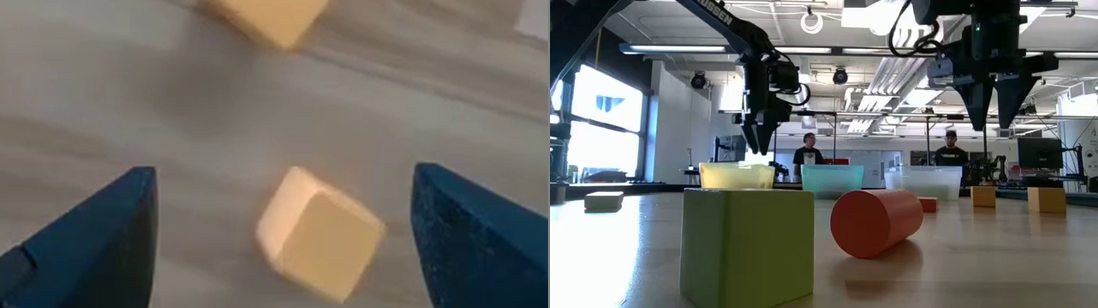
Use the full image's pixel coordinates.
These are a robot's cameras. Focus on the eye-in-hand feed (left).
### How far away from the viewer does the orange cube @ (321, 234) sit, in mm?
204

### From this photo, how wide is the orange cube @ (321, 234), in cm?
4.1

